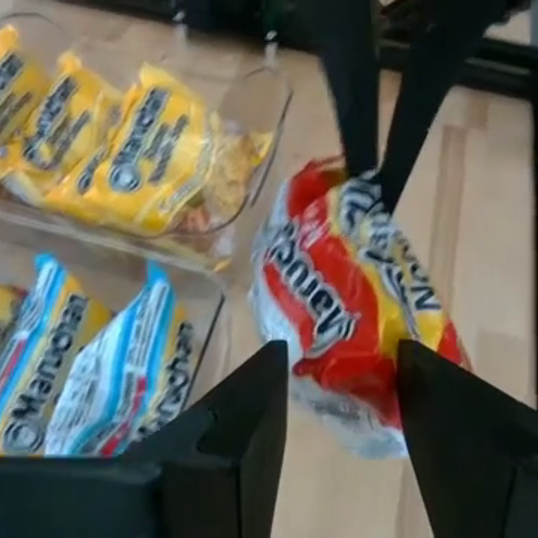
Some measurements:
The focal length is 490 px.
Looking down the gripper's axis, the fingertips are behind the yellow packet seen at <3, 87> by 0.298 m.
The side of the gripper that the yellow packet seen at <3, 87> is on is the left.
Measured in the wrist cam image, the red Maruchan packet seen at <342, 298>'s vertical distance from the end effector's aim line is 0.010 m up.
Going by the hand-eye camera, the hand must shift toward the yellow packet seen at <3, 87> up.
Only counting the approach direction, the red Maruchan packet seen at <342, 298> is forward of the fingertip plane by 0.012 m.
